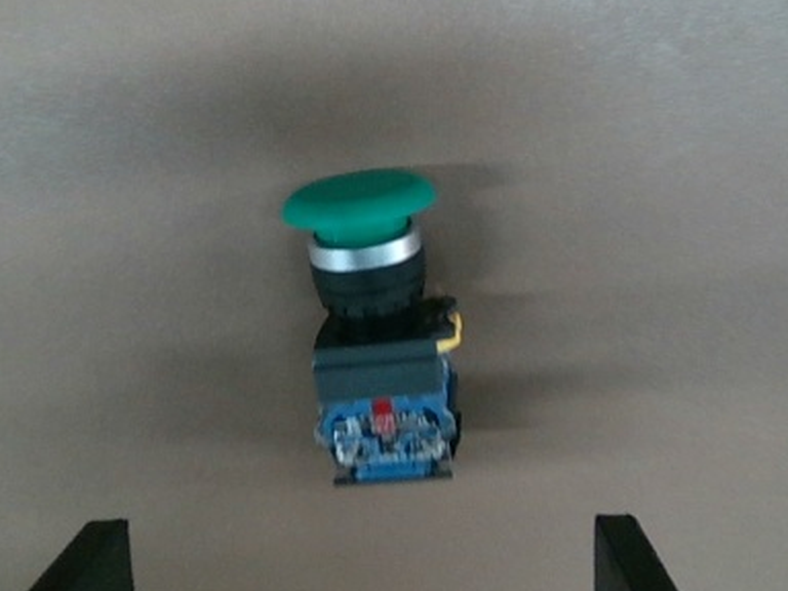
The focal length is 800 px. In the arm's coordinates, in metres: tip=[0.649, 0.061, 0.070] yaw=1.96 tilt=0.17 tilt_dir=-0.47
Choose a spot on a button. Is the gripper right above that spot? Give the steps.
Button: at (368, 345)
Spot straight below the gripper: (394, 434)
Offset right in the picture ≈ -0.006 m
Offset up in the picture ≈ 0.024 m
Picture right, in the arm's axes = (cos(yaw), sin(yaw)) = (cos(1.96), sin(1.96)) = (-0.379, 0.925)
Picture up, in the arm's axes = (-sin(yaw), cos(yaw)) = (-0.925, -0.379)
Move = offset right · picture right + offset up · picture up = -0.006 · (-0.379, 0.925) + 0.024 · (-0.925, -0.379) = (-0.020, -0.015) m
New position = tip + move = (0.649, 0.061) + (-0.020, -0.015) = (0.629, 0.046) m
Distance to move = √((-0.020)² + (-0.015)²) = 0.025 m
Lined up (within 0.02 m)? 0.025 ≥ 0.02, so no
